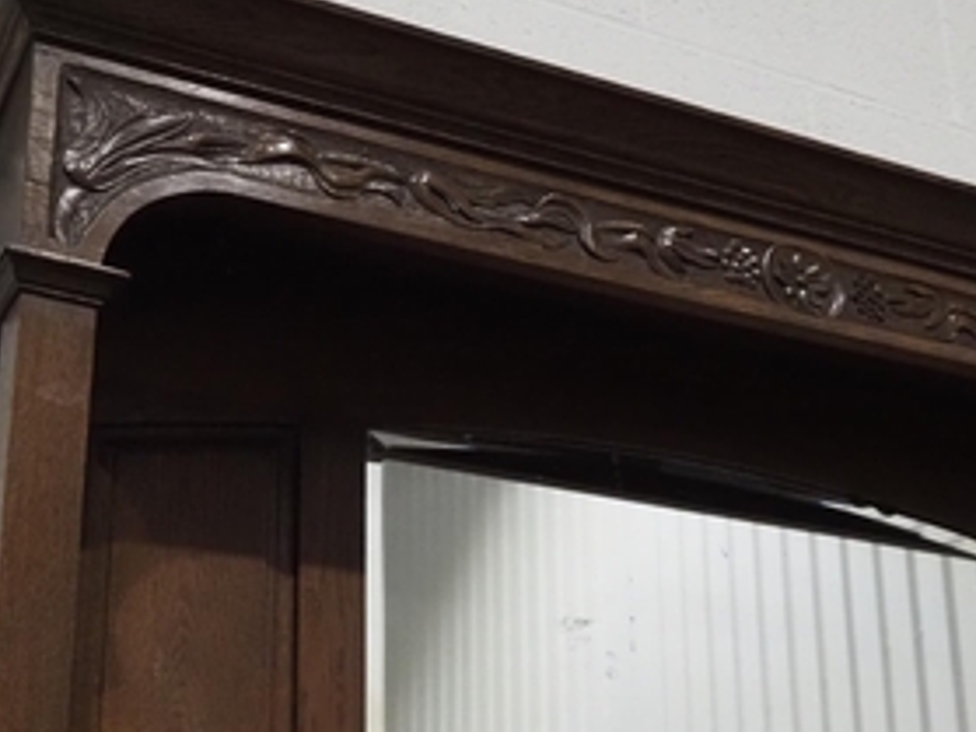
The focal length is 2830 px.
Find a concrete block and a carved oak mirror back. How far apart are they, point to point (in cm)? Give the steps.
Concrete block: at (624, 54), depth ≈ 278.3 cm
Carved oak mirror back: at (606, 656), depth ≈ 244.6 cm
Offset across the image ≈ 58.1 cm
Depth offset = 278.3 - 244.6 = 33.7 cm
Straight-line distance = √(offset across the image² + depth offset²) = √(58.1² + 33.7²) = 67.2 cm
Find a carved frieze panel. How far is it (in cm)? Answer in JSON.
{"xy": [652, 246], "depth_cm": 236.8}
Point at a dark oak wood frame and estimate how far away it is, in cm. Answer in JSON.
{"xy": [771, 302], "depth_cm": 242.1}
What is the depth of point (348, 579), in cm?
232.2
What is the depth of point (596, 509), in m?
2.472
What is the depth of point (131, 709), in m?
2.217
